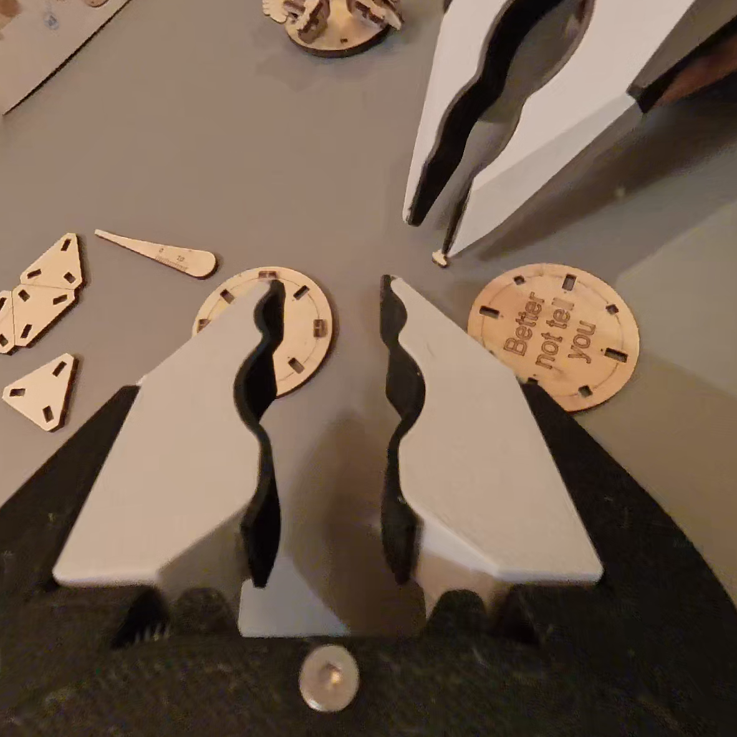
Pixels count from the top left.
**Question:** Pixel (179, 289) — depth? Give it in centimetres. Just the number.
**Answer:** 19.3

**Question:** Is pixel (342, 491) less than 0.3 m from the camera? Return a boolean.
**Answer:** True

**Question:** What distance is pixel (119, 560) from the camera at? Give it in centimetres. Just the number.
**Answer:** 6.4

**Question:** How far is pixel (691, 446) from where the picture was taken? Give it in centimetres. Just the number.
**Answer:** 15.7

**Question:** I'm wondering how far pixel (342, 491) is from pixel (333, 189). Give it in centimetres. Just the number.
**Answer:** 12.0

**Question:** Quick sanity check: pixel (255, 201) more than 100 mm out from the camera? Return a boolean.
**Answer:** True

